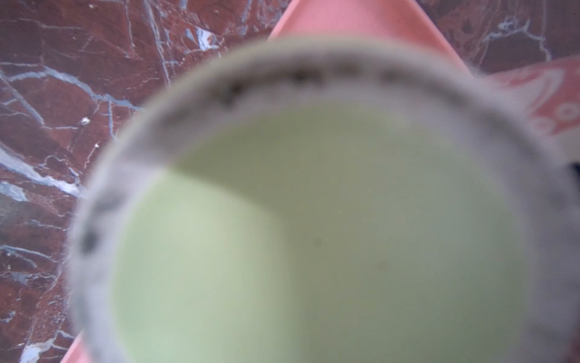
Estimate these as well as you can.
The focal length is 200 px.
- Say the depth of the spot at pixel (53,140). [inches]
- It's about 4.5 in away.
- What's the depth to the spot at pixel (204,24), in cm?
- Approximately 11.0 cm.
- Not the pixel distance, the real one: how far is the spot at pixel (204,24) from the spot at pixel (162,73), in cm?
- They're about 3.4 cm apart.
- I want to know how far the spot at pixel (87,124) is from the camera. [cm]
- The camera is 11.4 cm from the spot at pixel (87,124).
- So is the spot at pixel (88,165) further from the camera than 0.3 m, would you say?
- No
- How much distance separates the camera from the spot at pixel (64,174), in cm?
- It's about 11.8 cm away.
